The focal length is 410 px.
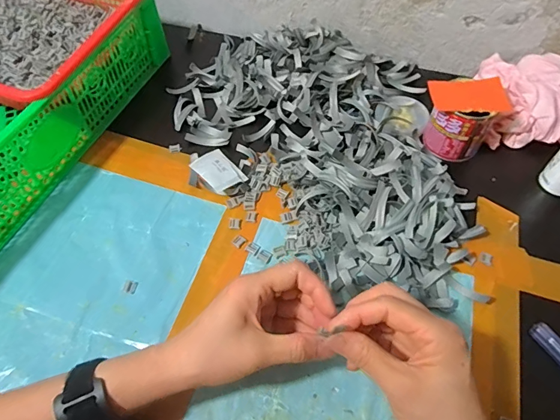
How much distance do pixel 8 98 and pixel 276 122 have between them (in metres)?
0.299

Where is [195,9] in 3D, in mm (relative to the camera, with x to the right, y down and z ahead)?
(-134, -317, 648)

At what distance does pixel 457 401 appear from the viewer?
0.262 meters

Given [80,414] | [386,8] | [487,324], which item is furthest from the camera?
[386,8]

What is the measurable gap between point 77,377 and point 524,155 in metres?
0.521

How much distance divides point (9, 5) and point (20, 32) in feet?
0.180

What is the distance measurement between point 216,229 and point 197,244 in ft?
0.085

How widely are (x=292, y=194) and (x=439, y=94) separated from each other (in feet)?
0.639

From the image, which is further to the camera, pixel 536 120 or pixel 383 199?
pixel 536 120

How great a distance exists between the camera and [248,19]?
627 millimetres

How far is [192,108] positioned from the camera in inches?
21.37

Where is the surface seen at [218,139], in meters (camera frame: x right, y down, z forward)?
(-0.077, -0.088, 0.510)

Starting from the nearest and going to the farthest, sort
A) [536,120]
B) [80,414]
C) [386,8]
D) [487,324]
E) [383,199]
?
[80,414], [487,324], [383,199], [536,120], [386,8]

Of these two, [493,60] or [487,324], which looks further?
[493,60]

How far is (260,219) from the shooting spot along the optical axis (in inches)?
17.68

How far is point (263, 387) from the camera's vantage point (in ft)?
1.160

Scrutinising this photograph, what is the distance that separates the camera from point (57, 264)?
1.366 ft

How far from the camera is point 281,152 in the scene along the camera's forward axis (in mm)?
494

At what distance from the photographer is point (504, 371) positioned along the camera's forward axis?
0.361m

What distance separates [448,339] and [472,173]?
27.4 cm

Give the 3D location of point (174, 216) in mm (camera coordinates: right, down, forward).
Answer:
(-116, 7, 451)

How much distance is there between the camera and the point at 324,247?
42.4 centimetres

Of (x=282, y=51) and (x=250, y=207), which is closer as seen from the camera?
(x=250, y=207)
